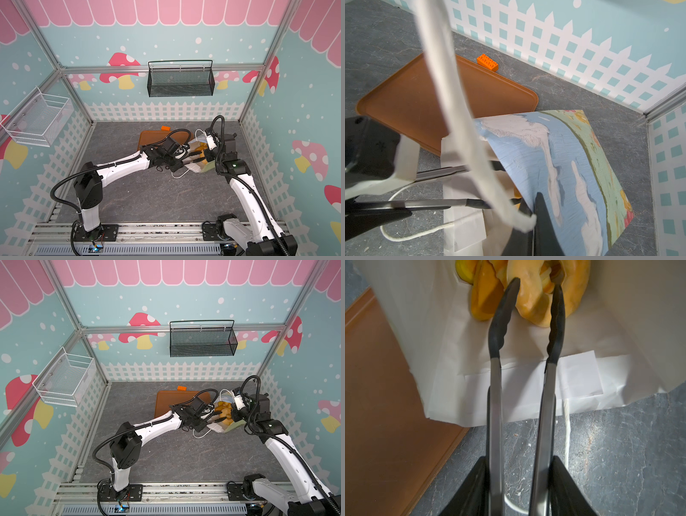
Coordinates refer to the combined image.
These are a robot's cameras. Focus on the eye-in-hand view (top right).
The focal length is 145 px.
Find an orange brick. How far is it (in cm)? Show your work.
Position in the image: (487, 62)
Edges: (478, 57), (496, 70)
Size in pixels = sqrt((496 - 478)^2 + (70 - 57)^2) = 22 px
Physical size: about 7.0 cm
Depth = focal length * physical size / size in pixels = 145 * 7.0 / 22 = 46.1 cm
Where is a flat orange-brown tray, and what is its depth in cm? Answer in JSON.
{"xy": [420, 98], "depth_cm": 37.4}
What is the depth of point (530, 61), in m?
0.557
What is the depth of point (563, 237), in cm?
9.0
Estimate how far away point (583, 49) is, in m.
0.456
